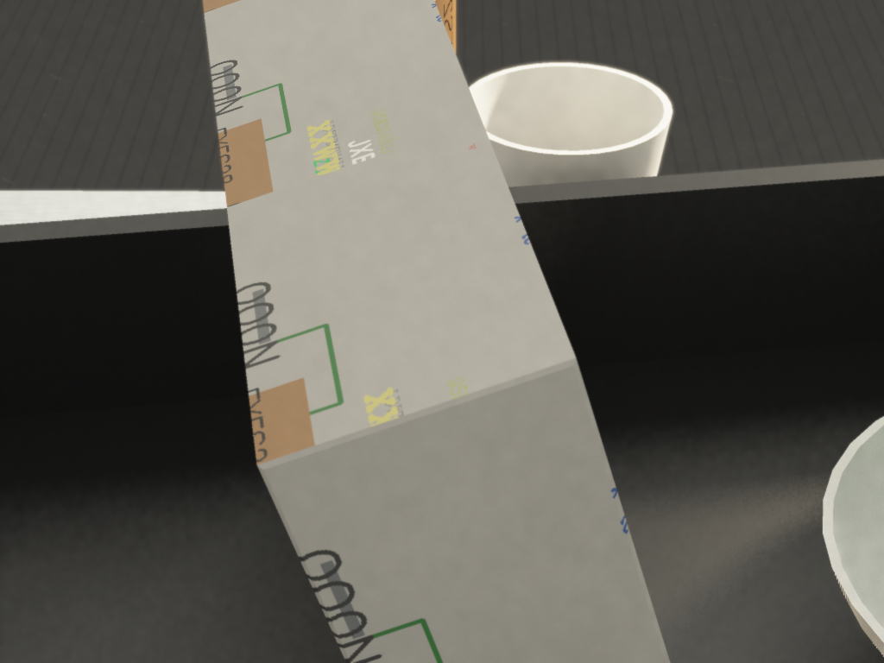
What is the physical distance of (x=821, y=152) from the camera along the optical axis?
2.65 metres

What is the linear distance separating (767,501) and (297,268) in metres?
0.31

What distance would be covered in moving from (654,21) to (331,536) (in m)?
2.83

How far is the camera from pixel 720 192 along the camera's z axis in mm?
658

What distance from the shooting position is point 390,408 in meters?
0.31

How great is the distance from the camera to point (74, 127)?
2.72 m

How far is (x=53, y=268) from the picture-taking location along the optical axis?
633 mm

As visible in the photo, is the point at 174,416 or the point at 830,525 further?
the point at 174,416

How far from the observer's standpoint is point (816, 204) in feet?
2.19

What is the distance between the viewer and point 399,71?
0.41 meters

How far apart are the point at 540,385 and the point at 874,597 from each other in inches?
10.75

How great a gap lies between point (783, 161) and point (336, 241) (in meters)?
2.34

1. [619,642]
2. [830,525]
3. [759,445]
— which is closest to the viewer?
[619,642]

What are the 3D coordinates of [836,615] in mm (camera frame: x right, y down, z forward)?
(123, 89, 571)

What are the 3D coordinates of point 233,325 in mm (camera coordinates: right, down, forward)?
(-75, -2, 656)

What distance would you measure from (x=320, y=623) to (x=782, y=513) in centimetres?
16.2

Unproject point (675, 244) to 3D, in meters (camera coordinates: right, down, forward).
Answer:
(0.085, -0.032, 0.667)

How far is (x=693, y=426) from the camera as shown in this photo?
657 mm

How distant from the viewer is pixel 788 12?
3.09m

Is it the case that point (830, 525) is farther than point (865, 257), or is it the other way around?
point (865, 257)

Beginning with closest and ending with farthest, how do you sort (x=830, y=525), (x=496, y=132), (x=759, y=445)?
1. (x=830, y=525)
2. (x=759, y=445)
3. (x=496, y=132)

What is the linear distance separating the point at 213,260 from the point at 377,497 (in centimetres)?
34.0
